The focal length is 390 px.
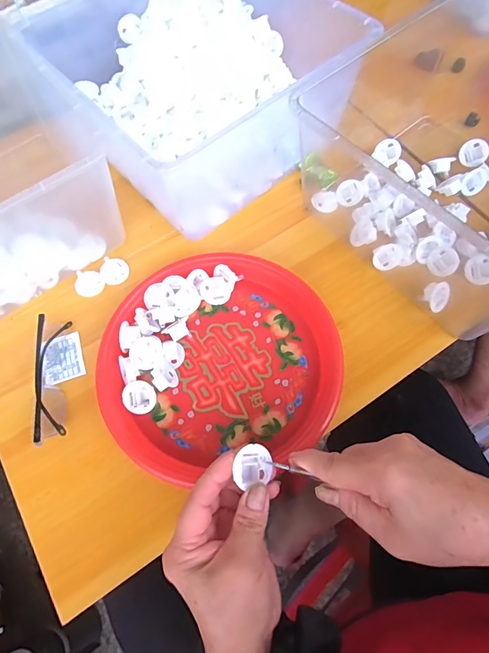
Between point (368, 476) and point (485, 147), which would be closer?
point (368, 476)

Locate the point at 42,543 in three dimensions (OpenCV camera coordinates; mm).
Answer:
(-180, 194, 345)

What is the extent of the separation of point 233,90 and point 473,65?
1.215 feet

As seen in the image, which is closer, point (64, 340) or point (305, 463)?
point (305, 463)

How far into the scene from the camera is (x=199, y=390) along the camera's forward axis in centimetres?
39.4

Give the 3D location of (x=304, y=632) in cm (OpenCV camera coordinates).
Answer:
(4.1, 21.3, 26.9)

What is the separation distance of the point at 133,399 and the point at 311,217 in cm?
29.7

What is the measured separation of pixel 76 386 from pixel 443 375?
82.3 cm

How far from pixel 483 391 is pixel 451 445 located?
1.250ft

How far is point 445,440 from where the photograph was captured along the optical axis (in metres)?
0.47

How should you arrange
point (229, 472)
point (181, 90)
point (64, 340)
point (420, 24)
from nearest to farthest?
point (229, 472) < point (64, 340) < point (181, 90) < point (420, 24)

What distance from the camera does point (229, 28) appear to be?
1.596 ft

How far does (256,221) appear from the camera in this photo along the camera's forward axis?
479mm

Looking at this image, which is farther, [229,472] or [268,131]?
[268,131]

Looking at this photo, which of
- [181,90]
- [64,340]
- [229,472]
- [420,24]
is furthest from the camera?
[420,24]

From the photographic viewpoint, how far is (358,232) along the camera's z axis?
45.1cm

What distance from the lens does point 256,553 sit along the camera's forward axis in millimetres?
251

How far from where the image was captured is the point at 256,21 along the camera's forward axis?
0.49 meters

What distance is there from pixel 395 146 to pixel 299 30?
7.18 inches

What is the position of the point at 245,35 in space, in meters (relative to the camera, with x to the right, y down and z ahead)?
(0.002, -0.370, 0.491)

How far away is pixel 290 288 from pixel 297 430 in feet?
0.49

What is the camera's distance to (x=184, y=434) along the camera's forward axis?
1.235 ft

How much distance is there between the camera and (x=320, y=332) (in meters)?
0.40
